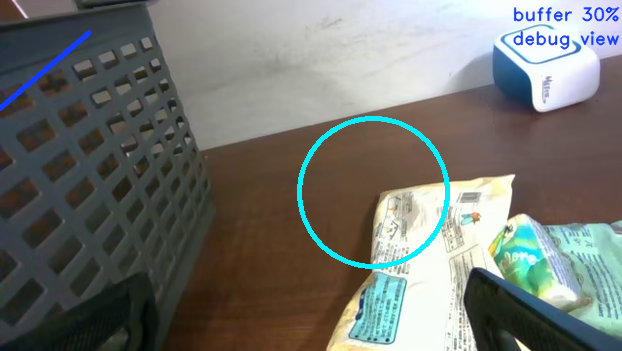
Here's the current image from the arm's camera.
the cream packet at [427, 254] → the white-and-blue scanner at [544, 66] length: 13.5 in
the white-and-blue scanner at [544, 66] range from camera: 16.5 in
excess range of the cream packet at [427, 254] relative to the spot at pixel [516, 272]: 1.4 in
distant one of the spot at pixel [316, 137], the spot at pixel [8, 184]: The spot at pixel [316, 137]
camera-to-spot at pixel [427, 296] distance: 8.9 in
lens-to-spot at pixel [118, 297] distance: 3.1 in
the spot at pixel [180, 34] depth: 22.7 in
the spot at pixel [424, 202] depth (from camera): 12.2 in
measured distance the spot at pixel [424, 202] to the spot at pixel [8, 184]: 12.2 in
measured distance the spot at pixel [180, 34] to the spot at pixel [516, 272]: 24.4 in
